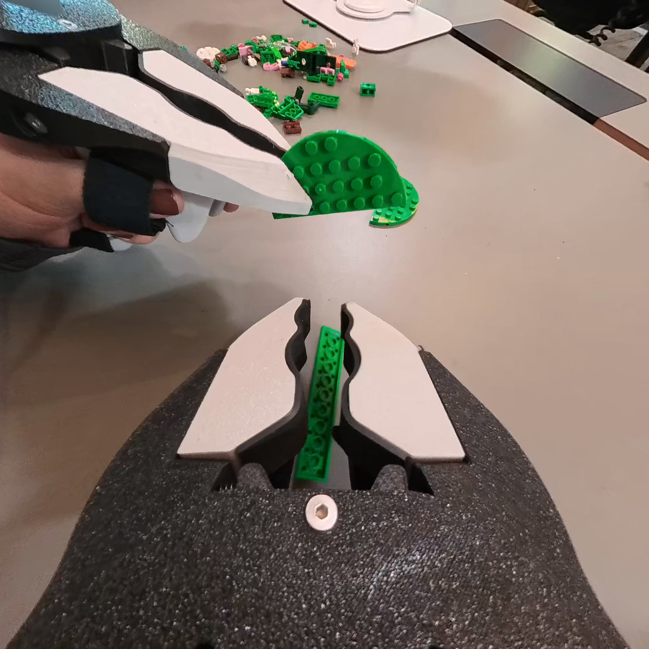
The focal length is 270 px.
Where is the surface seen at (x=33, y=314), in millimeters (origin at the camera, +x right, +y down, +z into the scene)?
(-181, -6, 169)

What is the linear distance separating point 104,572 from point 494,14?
2.353 feet

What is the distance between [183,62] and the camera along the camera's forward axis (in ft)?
0.404

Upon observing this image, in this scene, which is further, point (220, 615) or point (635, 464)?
point (635, 464)

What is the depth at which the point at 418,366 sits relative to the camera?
8.8 centimetres

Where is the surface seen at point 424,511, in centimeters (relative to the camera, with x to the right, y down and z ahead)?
(1.8, 3.4, 4.9)

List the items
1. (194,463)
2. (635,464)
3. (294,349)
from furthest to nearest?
(635,464)
(294,349)
(194,463)

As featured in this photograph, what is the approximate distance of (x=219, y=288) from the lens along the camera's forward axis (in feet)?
0.604

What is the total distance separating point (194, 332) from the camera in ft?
0.554

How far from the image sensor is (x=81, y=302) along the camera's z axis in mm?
175

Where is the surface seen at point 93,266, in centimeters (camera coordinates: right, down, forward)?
(-15.9, -4.0, 18.7)

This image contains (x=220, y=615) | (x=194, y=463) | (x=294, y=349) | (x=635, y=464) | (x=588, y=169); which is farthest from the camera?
(x=588, y=169)

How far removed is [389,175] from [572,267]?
18.7cm

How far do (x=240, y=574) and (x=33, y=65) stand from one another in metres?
0.150

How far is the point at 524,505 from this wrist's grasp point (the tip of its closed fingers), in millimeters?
108

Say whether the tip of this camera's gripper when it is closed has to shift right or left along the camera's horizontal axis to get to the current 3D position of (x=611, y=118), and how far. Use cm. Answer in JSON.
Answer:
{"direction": "right", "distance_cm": 32.1}

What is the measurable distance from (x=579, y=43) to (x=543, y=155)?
0.308m

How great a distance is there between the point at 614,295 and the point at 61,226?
0.342 m

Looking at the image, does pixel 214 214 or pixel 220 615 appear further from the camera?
pixel 214 214

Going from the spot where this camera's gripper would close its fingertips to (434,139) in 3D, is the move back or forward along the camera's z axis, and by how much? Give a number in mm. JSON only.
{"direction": "forward", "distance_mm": 128}

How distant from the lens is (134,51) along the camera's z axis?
116 millimetres

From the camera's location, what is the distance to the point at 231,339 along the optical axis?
168mm

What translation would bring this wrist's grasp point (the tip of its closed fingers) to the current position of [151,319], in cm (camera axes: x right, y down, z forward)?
(-10.9, 0.7, 2.8)

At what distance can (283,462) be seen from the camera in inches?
2.91

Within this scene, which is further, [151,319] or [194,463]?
[151,319]

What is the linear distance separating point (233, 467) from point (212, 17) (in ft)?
1.883

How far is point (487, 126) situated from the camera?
286 millimetres
